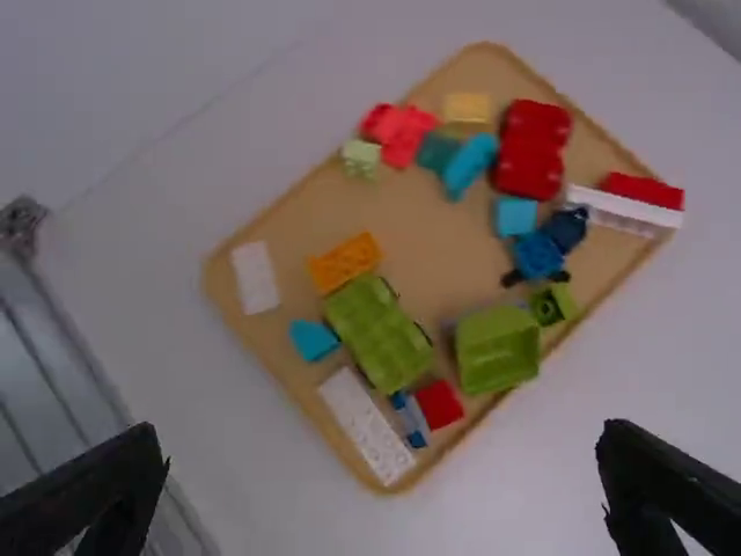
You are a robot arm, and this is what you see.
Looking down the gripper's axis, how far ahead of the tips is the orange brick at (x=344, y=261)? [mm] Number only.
289
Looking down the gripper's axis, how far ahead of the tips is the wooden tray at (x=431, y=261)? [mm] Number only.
307
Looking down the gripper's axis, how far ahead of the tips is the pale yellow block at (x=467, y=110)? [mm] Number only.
388
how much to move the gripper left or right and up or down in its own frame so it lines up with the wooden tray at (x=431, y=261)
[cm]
right by 4.5 and down by 9.1
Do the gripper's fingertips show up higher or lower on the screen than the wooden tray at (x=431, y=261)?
lower
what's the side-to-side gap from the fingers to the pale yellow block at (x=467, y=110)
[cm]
right by 8.2
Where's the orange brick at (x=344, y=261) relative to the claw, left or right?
left
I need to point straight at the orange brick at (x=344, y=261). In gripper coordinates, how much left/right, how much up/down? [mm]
left by 32 and down by 83
